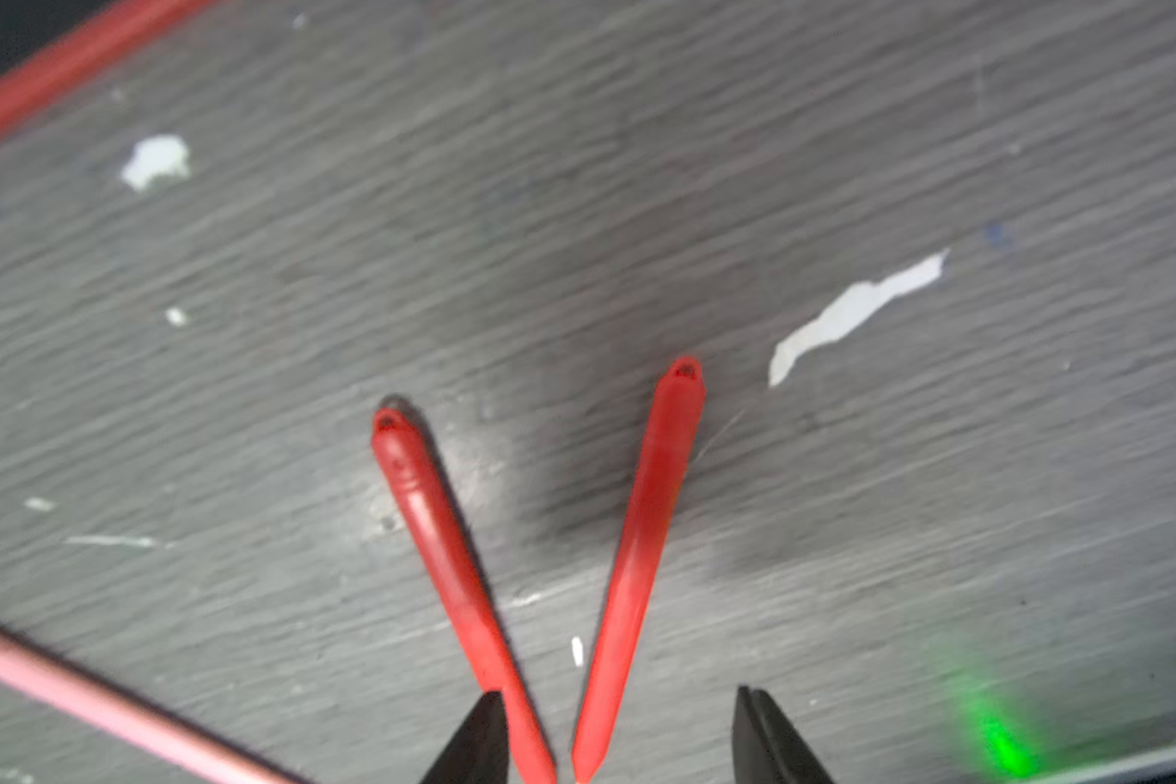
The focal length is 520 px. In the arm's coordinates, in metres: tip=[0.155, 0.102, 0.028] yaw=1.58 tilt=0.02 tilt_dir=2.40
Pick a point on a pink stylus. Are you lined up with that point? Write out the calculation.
Pink stylus: pixel (80, 697)
Going straight down, the gripper lands at: (645, 625)
Gap right in the picture ≈ -0.131 m
Gap up in the picture ≈ -0.019 m
Picture right, in the arm's axes = (cos(yaw), sin(yaw)) = (cos(1.58), sin(1.58)) = (-0.009, 1.000)
Picture up, in the arm's axes = (-sin(yaw), cos(yaw)) = (-1.000, -0.009)
Move = gap right × picture right + gap up × picture up = -0.131 × (-0.009, 1.000) + (-0.019) × (-1.000, -0.009) = (0.020, -0.131) m
Goal = tip + move = (0.155, 0.102) + (0.020, -0.131) = (0.175, -0.029) m
Distance to move = √(0.020² + (-0.131)²) = 0.133 m
Lined up (within 0.02 m)? 0.133 ≥ 0.02, so no
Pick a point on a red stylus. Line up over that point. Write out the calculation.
Red stylus: pixel (677, 407)
Going straight down, the gripper lands at: (645, 625)
Gap right in the picture ≈ 0.005 m
Gap up in the picture ≈ 0.049 m
Picture right, in the arm's axes = (cos(yaw), sin(yaw)) = (cos(1.58), sin(1.58)) = (-0.009, 1.000)
Picture up, in the arm's axes = (-sin(yaw), cos(yaw)) = (-1.000, -0.009)
Move = gap right × picture right + gap up × picture up = 0.005 × (-0.009, 1.000) + 0.049 × (-1.000, -0.009) = (-0.049, 0.005) m
Goal = tip + move = (0.155, 0.102) + (-0.049, 0.005) = (0.106, 0.107) m
Distance to move = √((-0.049)² + 0.005²) = 0.049 m
Lined up before moving (within 0.02 m)? 0.049 ≥ 0.02, so no
